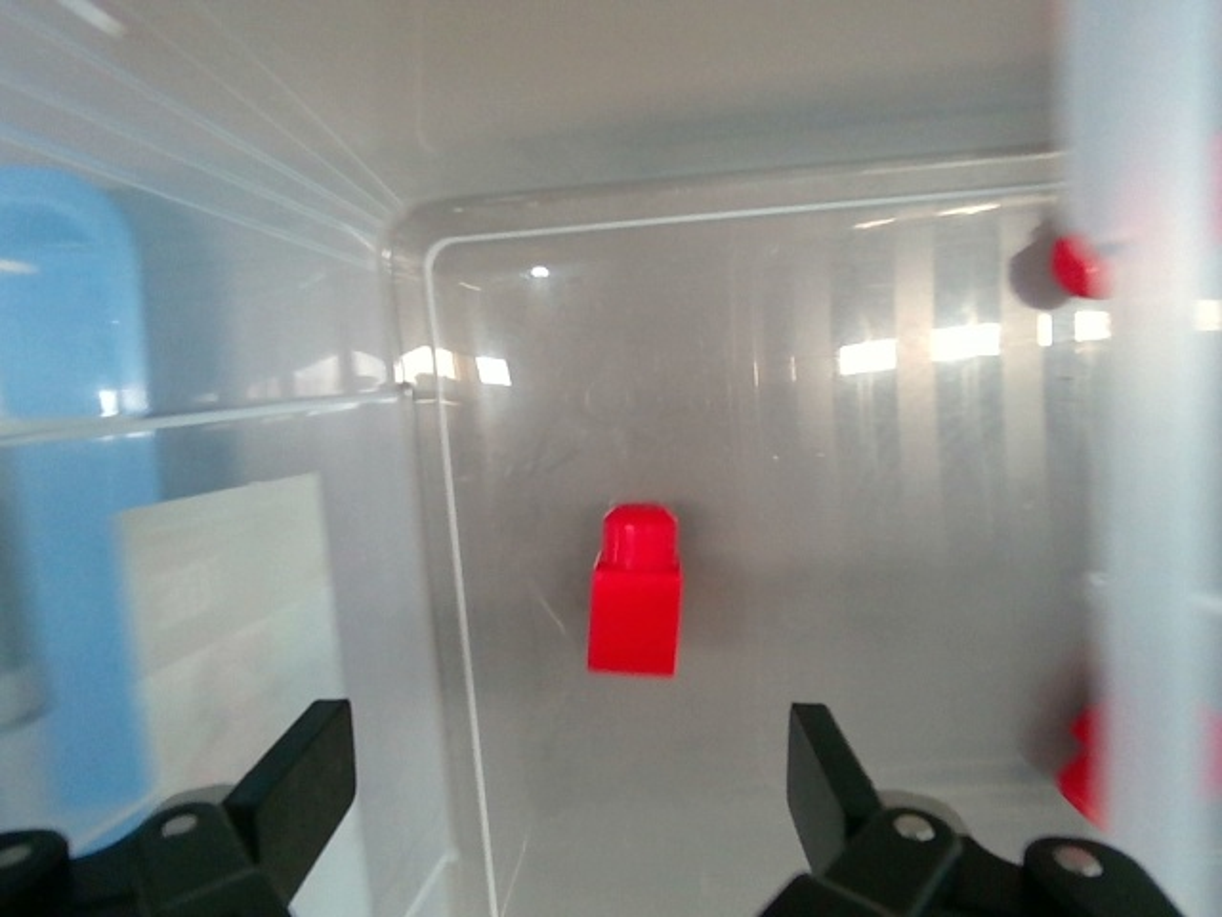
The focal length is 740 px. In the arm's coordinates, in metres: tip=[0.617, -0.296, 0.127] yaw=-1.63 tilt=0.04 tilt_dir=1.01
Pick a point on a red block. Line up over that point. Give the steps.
Red block: at (638, 577)
Spot straight below the gripper: (597, 631)
Error right in the picture ≈ 0.014 m
Error up in the picture ≈ 0.019 m
Picture right, in the arm's axes = (cos(yaw), sin(yaw)) = (cos(-1.63), sin(-1.63)) = (-0.059, -0.998)
Picture up, in the arm's axes = (-sin(yaw), cos(yaw)) = (0.998, -0.059)
Move = error right × picture right + error up × picture up = 0.014 × (-0.059, -0.998) + 0.019 × (0.998, -0.059) = (0.018, -0.015) m
New position = tip + move = (0.617, -0.296) + (0.018, -0.015) = (0.635, -0.311) m
Distance to move = √(0.018² + (-0.015)²) = 0.023 m
Lined up before moving (within 0.02 m)? 0.023 ≥ 0.02, so no
